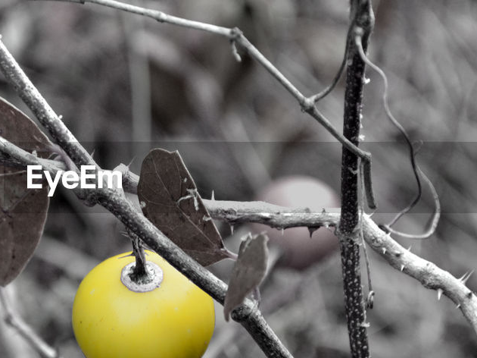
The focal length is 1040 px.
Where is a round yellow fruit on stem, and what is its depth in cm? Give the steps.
Location: (141, 322)
Edge pixels: (73, 303), (208, 343)
Size in the image = √((208 - 73)² + (343 - 303)²) = 141 px
Real size ≈ 2.5 cm
Distance from the camera = focal length × real size / size in the image = 1040 × 2.5 / 141 = 18.4 cm
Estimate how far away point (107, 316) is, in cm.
18.8
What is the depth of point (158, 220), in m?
0.189
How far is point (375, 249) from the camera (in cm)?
19.0
